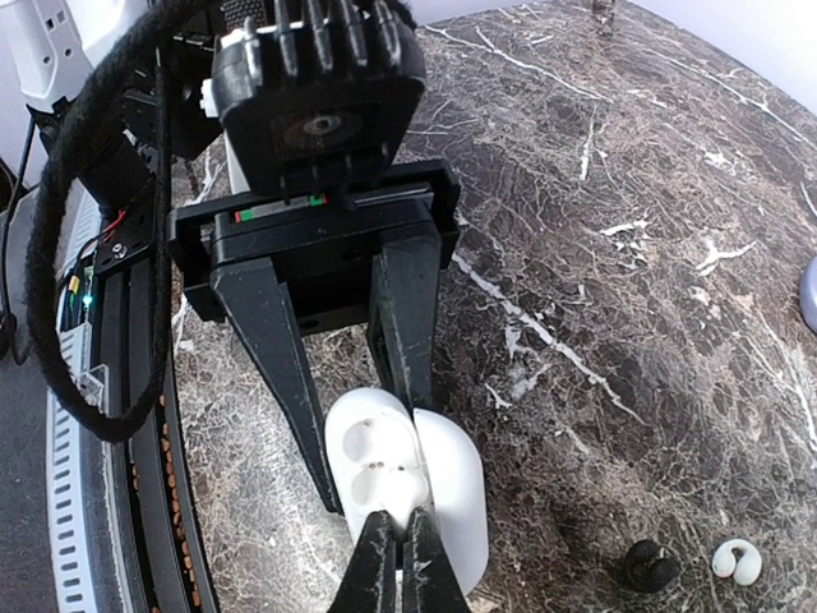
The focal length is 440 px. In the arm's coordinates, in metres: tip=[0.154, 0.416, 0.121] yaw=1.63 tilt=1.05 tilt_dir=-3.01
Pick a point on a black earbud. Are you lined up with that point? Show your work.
Black earbud: pixel (649, 565)
Spot straight below the gripper: (431, 550)
Offset right in the image ≈ 0.102 m
Offset up in the image ≈ -0.021 m
Image right, in the arm's axes = (cos(yaw), sin(yaw)) = (cos(1.63), sin(1.63)) = (-0.059, 0.998)
Image up, in the arm's axes = (-sin(yaw), cos(yaw)) = (-0.998, -0.059)
Move = offset right * image right + offset up * image up = 0.102 * (-0.059, 0.998) + (-0.021) * (-0.998, -0.059) = (0.015, 0.103) m
Target = tip + move = (0.154, 0.416) + (0.015, 0.103) = (0.169, 0.519) m
Distance to move = sqrt(0.015^2 + 0.103^2) = 0.104 m
Lined up (within 0.02 m)? 0.104 >= 0.02, so no
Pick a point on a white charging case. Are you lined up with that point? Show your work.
White charging case: pixel (441, 492)
Spot straight below the gripper: (431, 550)
Offset right in the image ≈ 0.011 m
Offset up in the image ≈ 0.009 m
Image right, in the arm's axes = (cos(yaw), sin(yaw)) = (cos(1.63), sin(1.63)) = (-0.059, 0.998)
Image up, in the arm's axes = (-sin(yaw), cos(yaw)) = (-0.998, -0.059)
Move = offset right * image right + offset up * image up = 0.011 * (-0.059, 0.998) + 0.009 * (-0.998, -0.059) = (-0.010, 0.010) m
Target = tip + move = (0.154, 0.416) + (-0.010, 0.010) = (0.144, 0.426) m
Distance to move = sqrt((-0.010)^2 + 0.010^2) = 0.014 m
Lined up (within 0.02 m)? 0.014 < 0.02, so yes
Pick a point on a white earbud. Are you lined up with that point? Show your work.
White earbud: pixel (737, 558)
Spot straight below the gripper: (431, 550)
Offset right in the image ≈ 0.156 m
Offset up in the image ≈ -0.031 m
Image right, in the arm's axes = (cos(yaw), sin(yaw)) = (cos(1.63), sin(1.63)) = (-0.059, 0.998)
Image up, in the arm's axes = (-sin(yaw), cos(yaw)) = (-0.998, -0.059)
Move = offset right * image right + offset up * image up = 0.156 * (-0.059, 0.998) + (-0.031) * (-0.998, -0.059) = (0.022, 0.158) m
Target = tip + move = (0.154, 0.416) + (0.022, 0.158) = (0.176, 0.574) m
Distance to move = sqrt(0.022^2 + 0.158^2) = 0.160 m
Lined up (within 0.02 m)? 0.160 >= 0.02, so no
